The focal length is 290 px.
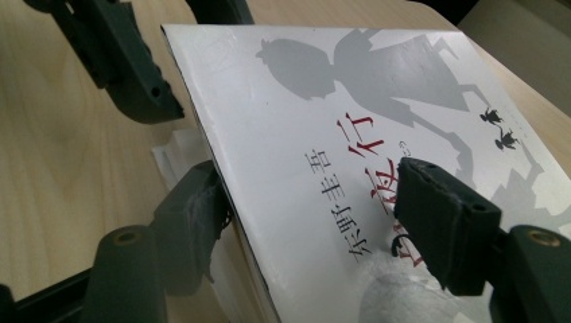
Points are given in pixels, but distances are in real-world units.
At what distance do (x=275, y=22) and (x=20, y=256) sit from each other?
25.7 centimetres

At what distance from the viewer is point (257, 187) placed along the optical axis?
0.08 m

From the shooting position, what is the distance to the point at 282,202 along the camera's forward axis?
8.2cm

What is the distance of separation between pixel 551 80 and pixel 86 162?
5.097 ft

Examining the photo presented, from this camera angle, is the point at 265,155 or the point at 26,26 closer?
the point at 265,155

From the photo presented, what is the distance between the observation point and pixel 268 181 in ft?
0.27

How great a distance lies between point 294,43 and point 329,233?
67 millimetres

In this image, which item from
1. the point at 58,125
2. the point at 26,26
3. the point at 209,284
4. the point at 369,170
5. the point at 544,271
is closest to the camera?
the point at 544,271

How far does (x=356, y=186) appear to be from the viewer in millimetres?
93

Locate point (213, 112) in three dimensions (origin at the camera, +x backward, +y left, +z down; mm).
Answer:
(-82, 20, -14)

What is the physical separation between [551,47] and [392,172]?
4.836ft

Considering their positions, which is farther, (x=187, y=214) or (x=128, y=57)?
(x=128, y=57)

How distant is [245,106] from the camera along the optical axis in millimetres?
87

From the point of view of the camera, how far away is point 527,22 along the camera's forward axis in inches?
45.04

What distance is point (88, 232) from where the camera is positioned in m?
0.12

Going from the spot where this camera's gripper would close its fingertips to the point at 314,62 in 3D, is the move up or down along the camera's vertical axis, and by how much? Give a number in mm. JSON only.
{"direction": "up", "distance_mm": 43}

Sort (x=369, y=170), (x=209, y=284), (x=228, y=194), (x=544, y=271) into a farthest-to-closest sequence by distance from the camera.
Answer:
(x=209, y=284), (x=369, y=170), (x=228, y=194), (x=544, y=271)

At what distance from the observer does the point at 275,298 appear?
0.238 feet

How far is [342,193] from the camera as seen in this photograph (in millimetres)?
91

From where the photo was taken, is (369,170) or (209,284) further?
(209,284)

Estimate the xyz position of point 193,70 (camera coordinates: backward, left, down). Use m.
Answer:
(-0.084, 0.026, -0.026)

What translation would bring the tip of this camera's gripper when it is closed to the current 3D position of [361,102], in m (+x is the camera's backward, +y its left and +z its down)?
(0.000, -0.021, -0.029)

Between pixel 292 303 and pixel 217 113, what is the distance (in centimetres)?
5.4

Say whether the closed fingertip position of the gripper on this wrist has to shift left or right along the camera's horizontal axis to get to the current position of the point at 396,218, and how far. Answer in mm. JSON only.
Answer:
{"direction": "right", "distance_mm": 27}

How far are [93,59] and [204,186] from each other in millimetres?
56

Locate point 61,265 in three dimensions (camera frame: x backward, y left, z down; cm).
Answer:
(-11.0, 8.5, 4.0)

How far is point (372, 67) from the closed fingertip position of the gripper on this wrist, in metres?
0.06
